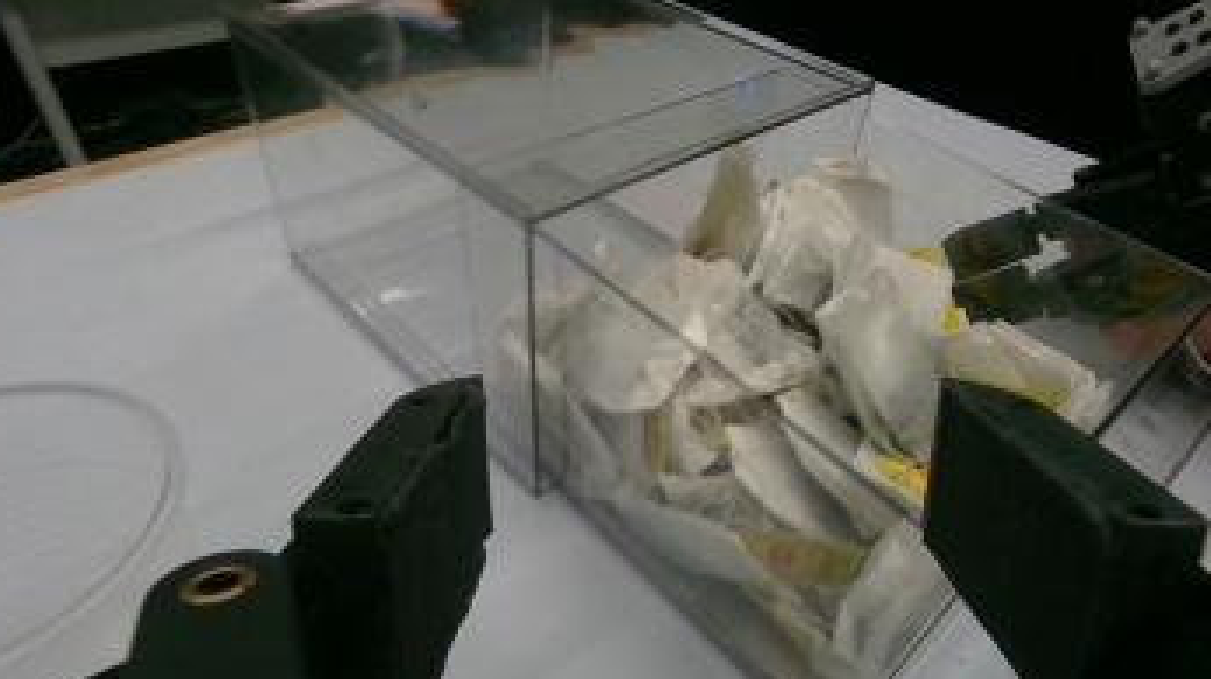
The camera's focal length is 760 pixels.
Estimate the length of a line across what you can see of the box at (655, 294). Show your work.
True size ≈ 19.1 cm
Endpoints: (504, 468), (852, 70)
Size in pixels = √((852 - 504)² + (468 - 70)²) = 529 px
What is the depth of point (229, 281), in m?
0.342
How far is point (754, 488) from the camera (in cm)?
20.0
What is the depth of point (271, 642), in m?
0.059
